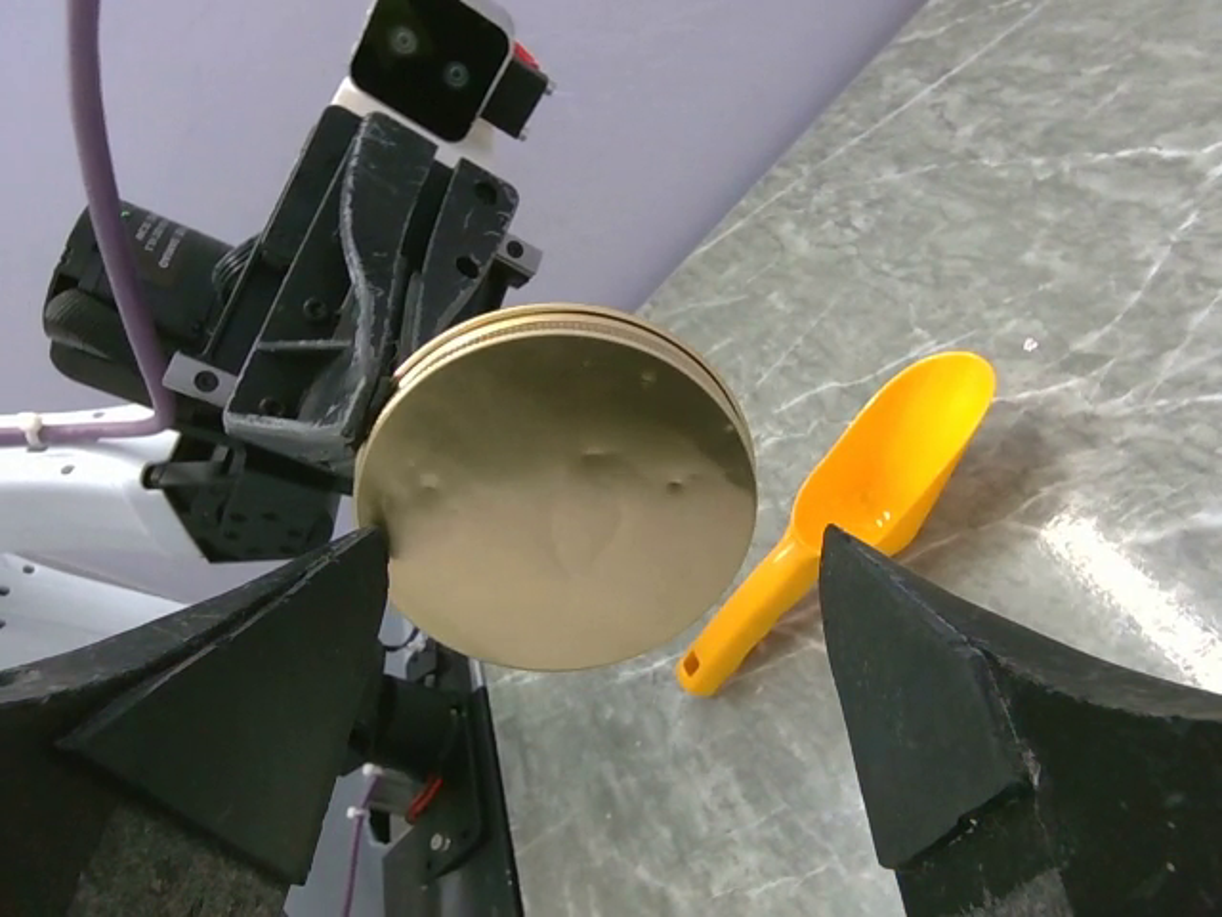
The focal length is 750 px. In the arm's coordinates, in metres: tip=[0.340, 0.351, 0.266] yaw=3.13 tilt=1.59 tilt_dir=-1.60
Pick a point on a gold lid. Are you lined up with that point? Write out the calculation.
Gold lid: pixel (558, 463)
Where the gripper would land, going straight down: (598, 547)
Error right in the picture ≈ 0.005 m, after correcting for the viewing angle (in raw pixels, the point is left of the landing spot)
Error up in the picture ≈ 0.008 m
Picture right, in the arm's axes = (cos(yaw), sin(yaw)) = (cos(3.13), sin(3.13)) = (-1.000, 0.012)
Picture up, in the arm's axes = (-sin(yaw), cos(yaw)) = (-0.012, -1.000)
Move = error right × picture right + error up × picture up = 0.005 × (-1.000, 0.012) + 0.008 × (-0.012, -1.000) = (-0.005, -0.008) m
New position = tip + move = (0.340, 0.351) + (-0.005, -0.008) = (0.335, 0.343) m
Distance to move = √((-0.005)² + (-0.008)²) = 0.009 m
Lined up (within 0.02 m)? 0.009 < 0.02, so yes
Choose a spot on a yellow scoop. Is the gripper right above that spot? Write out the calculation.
Yellow scoop: pixel (875, 488)
Where the gripper would land, going straight down: (598, 547)
Error right in the picture ≈ -0.023 m, after correcting for the viewing angle (in raw pixels, the point is right of the landing spot)
Error up in the picture ≈ 0.159 m
Picture right, in the arm's axes = (cos(yaw), sin(yaw)) = (cos(3.13), sin(3.13)) = (-1.000, 0.012)
Picture up, in the arm's axes = (-sin(yaw), cos(yaw)) = (-0.012, -1.000)
Move = error right × picture right + error up × picture up = -0.023 × (-1.000, 0.012) + 0.159 × (-0.012, -1.000) = (0.021, -0.159) m
New position = tip + move = (0.340, 0.351) + (0.021, -0.159) = (0.361, 0.192) m
Distance to move = √(0.021² + (-0.159)²) = 0.160 m
Lined up (within 0.02 m)? 0.160 ≥ 0.02, so no
